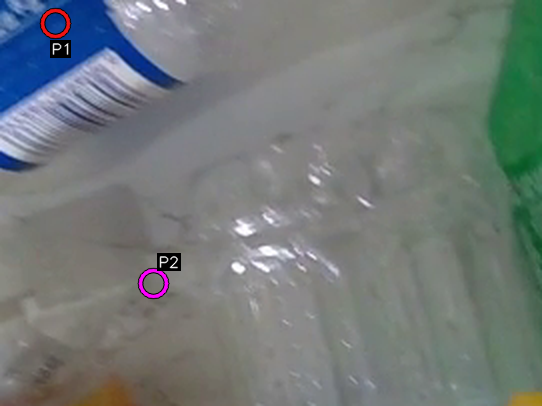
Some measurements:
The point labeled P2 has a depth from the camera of 198 mm.
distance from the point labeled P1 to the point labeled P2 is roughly 80 mm
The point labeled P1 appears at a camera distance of 138 mm.
